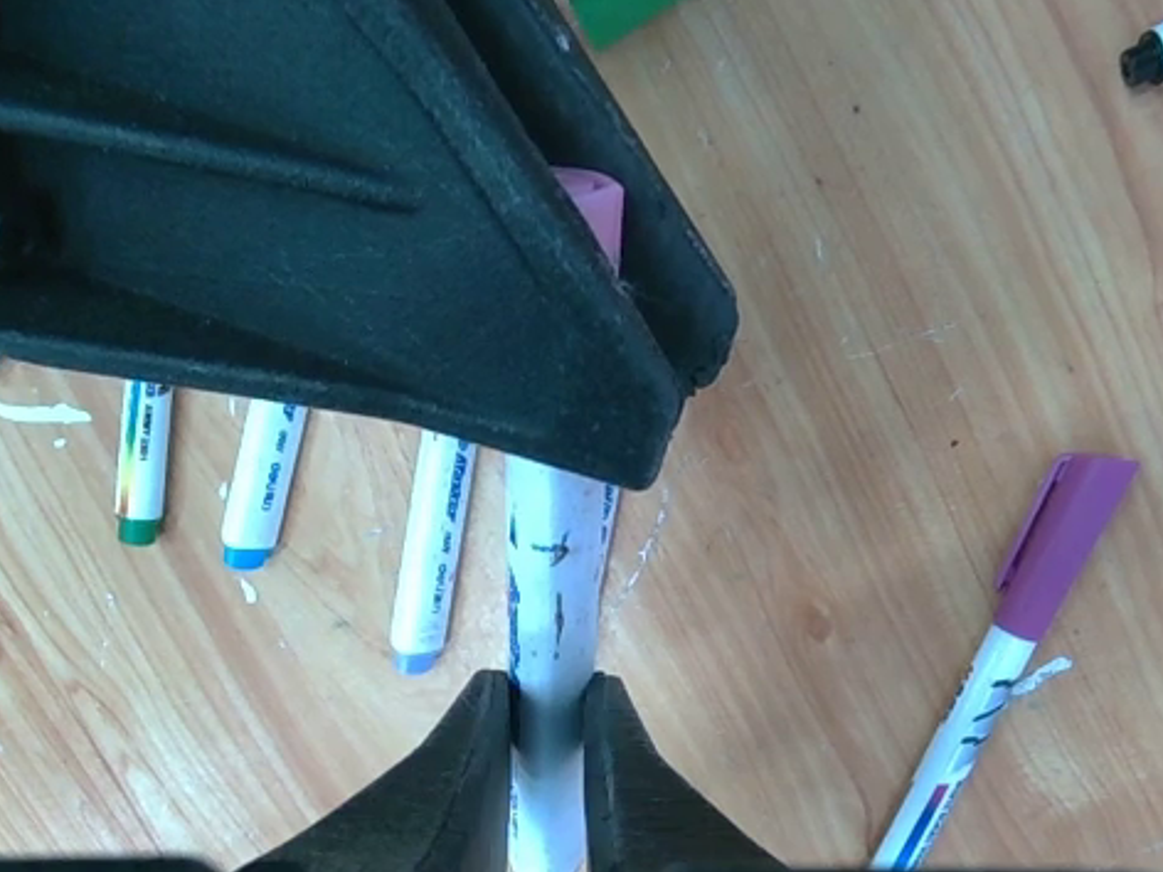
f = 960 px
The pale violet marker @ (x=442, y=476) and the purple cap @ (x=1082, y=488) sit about fourteen centimetres from each other.
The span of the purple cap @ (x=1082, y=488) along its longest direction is four centimetres.
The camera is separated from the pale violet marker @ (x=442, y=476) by twenty-two centimetres.
